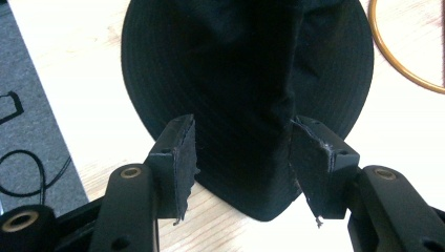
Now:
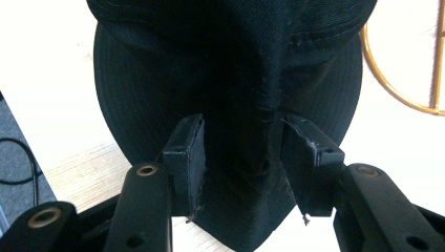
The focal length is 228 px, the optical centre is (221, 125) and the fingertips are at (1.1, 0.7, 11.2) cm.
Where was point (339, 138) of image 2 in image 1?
[352, 120]
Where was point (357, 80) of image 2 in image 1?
[368, 63]
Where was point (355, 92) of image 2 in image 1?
[366, 75]
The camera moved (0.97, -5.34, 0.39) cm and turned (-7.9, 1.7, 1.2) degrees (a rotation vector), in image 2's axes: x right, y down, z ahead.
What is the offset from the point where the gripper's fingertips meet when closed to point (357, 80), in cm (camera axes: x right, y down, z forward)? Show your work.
In image 1: (368, 63)
Lens distortion: small
With the camera's turn undone = (368, 63) rotated by (7.9, -1.7, -1.2) degrees = (364, 26)
Disparity in y = 26 − 80 = -54 px
Pixels from centre = 26 − 125 = -99 px
Depth = (focal length × move down − pixels from centre × move ahead) / disparity = (228 × (-5.34) − (-99) × 0.39) / (-54) = (-1217.52 − (-38.61)) / (-54) = -1178.91 / (-54) = 21.8 cm
Right of the camera ≈ 13.1 cm
Down from the camera ≈ -4.4 cm
Offset = (right, down, depth) − fingertips = (13.1, -4.4, 21.8) − (1.1, 0.7, 11.2) = (12.0, -5.1, 10.6) cm
Would closing now pinch that exact spot? no
